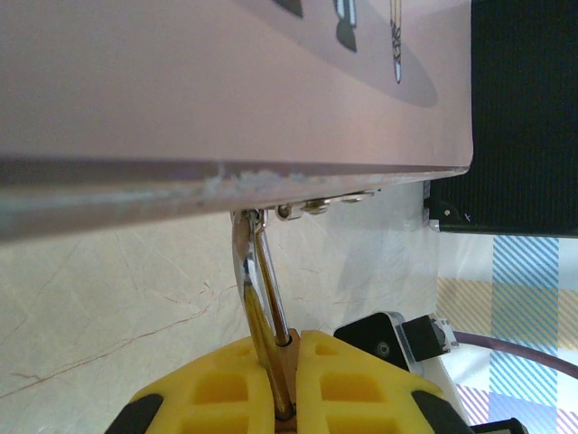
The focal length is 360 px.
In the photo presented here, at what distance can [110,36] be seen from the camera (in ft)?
0.121

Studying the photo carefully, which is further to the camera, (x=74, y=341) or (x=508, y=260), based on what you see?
(x=508, y=260)

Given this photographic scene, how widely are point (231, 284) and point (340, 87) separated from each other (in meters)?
0.107

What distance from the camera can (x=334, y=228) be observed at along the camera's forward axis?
242mm

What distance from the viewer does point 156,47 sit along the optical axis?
40 millimetres

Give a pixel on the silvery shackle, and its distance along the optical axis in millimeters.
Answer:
[246,272], 68 millimeters

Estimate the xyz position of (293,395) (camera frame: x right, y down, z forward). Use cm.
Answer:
(0.2, 3.6, 7.2)

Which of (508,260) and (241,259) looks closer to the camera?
(241,259)

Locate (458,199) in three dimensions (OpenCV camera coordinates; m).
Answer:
(0.218, -0.023, 0.441)

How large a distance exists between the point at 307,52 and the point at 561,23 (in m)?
0.484

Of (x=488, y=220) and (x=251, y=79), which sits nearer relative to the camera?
(x=251, y=79)

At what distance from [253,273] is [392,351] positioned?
0.164 metres

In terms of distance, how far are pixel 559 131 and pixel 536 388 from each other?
39.6cm

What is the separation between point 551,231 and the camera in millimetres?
386

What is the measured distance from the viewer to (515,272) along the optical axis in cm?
56.9

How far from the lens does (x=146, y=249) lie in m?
0.119

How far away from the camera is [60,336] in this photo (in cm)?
9.7

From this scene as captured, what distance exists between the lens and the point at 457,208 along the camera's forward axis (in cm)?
44.1
